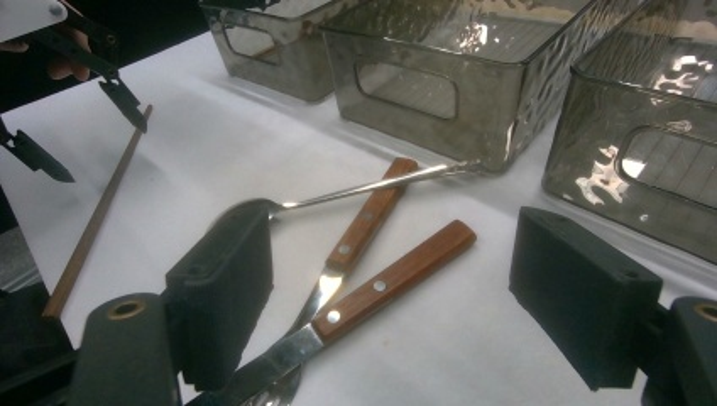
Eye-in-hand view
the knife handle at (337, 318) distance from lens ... 17.0 centimetres.
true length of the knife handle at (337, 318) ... 9.6 centimetres.
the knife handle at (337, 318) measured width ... 1.3 centimetres.
